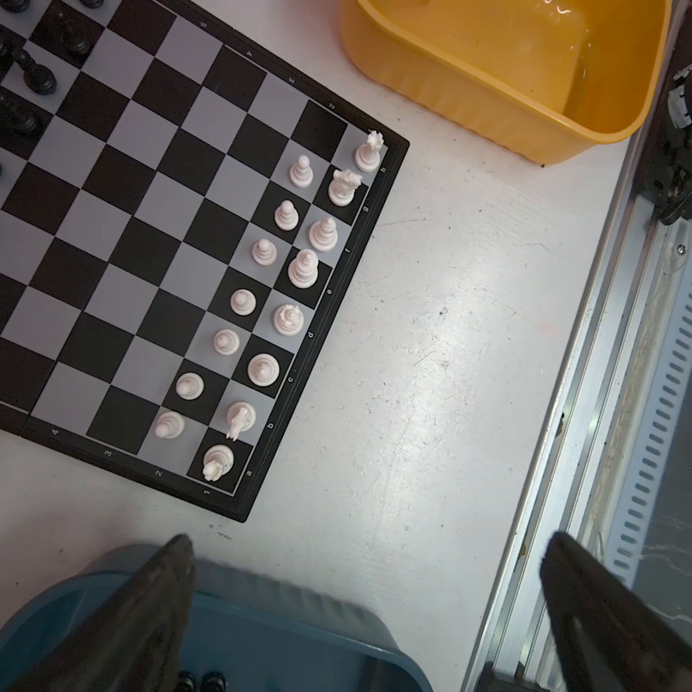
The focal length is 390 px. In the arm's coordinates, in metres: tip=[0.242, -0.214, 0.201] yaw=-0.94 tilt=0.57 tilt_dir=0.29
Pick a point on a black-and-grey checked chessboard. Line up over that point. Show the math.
Black-and-grey checked chessboard: at (46, 323)
Going straight down, the gripper lands at: (305, 434)
Error right in the image ≈ -0.157 m
Error up in the image ≈ 0.071 m
Image right, in the arm's axes = (cos(yaw), sin(yaw)) = (cos(-0.94), sin(-0.94)) = (0.590, -0.808)
Image up, in the arm's axes = (-sin(yaw), cos(yaw)) = (0.808, 0.590)
Move = error right · image right + error up · image up = -0.157 · (0.590, -0.808) + 0.071 · (0.808, 0.590) = (-0.035, 0.169) m
New position = tip + move = (0.242, -0.214) + (-0.035, 0.169) = (0.207, -0.045) m
Length of the move = √((-0.035)² + 0.169²) = 0.173 m
Lined up before the move (within 0.02 m)? 0.173 ≥ 0.02, so no
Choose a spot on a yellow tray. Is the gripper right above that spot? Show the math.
Yellow tray: at (542, 73)
Going straight down, the gripper lands at: (305, 434)
Error right in the image ≈ 0.203 m
Error up in the image ≈ 0.283 m
Image right, in the arm's axes = (cos(yaw), sin(yaw)) = (cos(-0.94), sin(-0.94)) = (0.590, -0.808)
Image up, in the arm's axes = (-sin(yaw), cos(yaw)) = (0.808, 0.590)
Move = error right · image right + error up · image up = 0.203 · (0.590, -0.808) + 0.283 · (0.808, 0.590) = (0.348, 0.003) m
New position = tip + move = (0.242, -0.214) + (0.348, 0.003) = (0.590, -0.211) m
Length of the move = √(0.348² + 0.003²) = 0.348 m
Lined up (within 0.02 m)? 0.348 ≥ 0.02, so no
